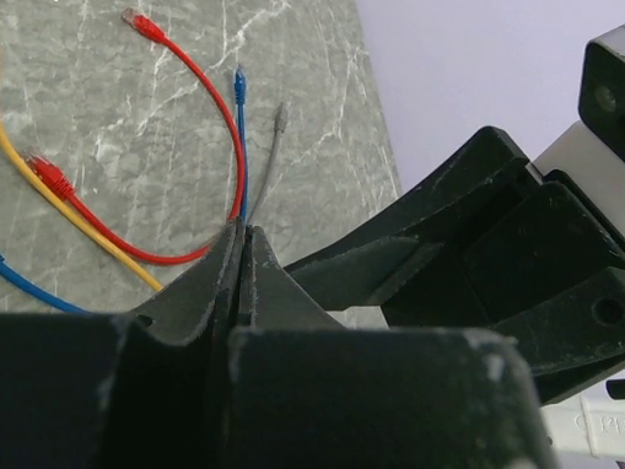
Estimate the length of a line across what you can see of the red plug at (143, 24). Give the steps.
Actual span ~ 4.6 cm
Endpoints: (124, 9), (165, 43)
Apparent span = sqrt((165 - 124)**2 + (43 - 9)**2) = 53 px
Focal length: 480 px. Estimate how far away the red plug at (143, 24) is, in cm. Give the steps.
Depth = focal length * actual span / apparent span = 480 * 4.6 / 53 = 41.7 cm
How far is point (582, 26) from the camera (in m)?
0.68
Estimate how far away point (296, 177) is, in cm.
58.3
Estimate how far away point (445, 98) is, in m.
0.80
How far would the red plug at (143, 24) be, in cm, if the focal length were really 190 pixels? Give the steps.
Depth = focal length * actual span / apparent span = 190 * 4.6 / 53 = 16.5 cm
